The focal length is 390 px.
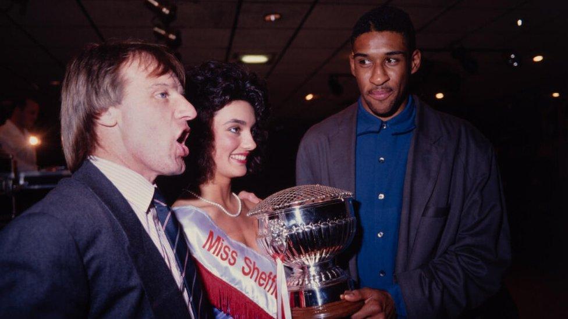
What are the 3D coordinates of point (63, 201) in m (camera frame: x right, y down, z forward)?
(-0.53, 0.10, 0.93)

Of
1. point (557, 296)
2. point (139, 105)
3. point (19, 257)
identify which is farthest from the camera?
point (557, 296)

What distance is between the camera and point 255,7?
4.53 meters

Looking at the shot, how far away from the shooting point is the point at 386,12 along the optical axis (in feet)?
5.34

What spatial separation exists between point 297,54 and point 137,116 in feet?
18.1

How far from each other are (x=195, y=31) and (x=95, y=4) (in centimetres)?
128

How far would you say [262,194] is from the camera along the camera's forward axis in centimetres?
905

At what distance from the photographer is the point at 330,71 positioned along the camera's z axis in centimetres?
756

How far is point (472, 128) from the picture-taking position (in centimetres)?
163

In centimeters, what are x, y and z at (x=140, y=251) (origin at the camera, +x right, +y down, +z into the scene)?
(-37, 24, 101)

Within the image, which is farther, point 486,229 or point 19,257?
point 486,229

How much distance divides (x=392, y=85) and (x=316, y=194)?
2.26 feet

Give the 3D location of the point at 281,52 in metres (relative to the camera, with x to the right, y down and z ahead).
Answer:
(-0.03, -1.72, 6.29)

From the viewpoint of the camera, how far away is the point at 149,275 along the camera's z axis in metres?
1.00

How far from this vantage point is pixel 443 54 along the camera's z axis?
6758 millimetres

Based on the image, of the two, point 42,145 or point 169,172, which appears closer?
point 169,172

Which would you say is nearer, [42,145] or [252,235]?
[252,235]

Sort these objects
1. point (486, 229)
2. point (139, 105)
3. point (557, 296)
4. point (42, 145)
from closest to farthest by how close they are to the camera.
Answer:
point (139, 105), point (486, 229), point (557, 296), point (42, 145)

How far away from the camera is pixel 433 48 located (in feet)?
20.9

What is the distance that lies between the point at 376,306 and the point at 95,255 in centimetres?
82

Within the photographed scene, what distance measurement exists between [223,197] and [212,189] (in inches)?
2.6

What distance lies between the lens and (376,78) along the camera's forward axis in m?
1.60

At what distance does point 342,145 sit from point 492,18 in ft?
15.2
